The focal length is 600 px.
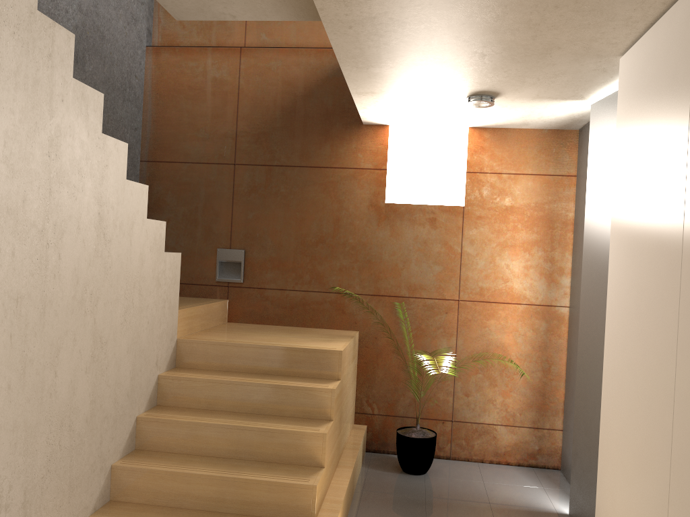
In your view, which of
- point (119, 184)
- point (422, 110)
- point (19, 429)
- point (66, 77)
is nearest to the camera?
point (19, 429)

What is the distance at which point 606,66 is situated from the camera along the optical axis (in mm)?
3017

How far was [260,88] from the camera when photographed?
4.72 meters

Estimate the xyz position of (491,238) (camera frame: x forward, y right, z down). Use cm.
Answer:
(449, 110, -15)

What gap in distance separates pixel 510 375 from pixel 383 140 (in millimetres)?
2021

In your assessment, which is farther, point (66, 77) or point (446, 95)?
point (446, 95)

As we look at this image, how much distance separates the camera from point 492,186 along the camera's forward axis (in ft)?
14.7

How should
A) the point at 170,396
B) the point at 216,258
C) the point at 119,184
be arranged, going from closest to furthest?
1. the point at 119,184
2. the point at 170,396
3. the point at 216,258

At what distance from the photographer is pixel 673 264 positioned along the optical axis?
2.13m

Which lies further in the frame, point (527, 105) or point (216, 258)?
point (216, 258)

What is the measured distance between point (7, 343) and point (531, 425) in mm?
3591

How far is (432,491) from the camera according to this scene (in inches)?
153

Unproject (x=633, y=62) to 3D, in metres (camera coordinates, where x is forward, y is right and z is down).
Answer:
(2.66, 1.29, -0.87)

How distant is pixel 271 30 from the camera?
4812 millimetres

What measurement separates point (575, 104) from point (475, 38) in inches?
51.6

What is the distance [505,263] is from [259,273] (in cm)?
190

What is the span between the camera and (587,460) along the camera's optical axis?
3.44 m

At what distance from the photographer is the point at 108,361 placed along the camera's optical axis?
9.61ft

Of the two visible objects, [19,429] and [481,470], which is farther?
[481,470]

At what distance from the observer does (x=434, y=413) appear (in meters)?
4.54

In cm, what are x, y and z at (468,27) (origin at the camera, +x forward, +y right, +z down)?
(262, 54, -101)

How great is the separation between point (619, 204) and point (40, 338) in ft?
8.42

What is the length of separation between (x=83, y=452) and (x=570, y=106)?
11.1ft
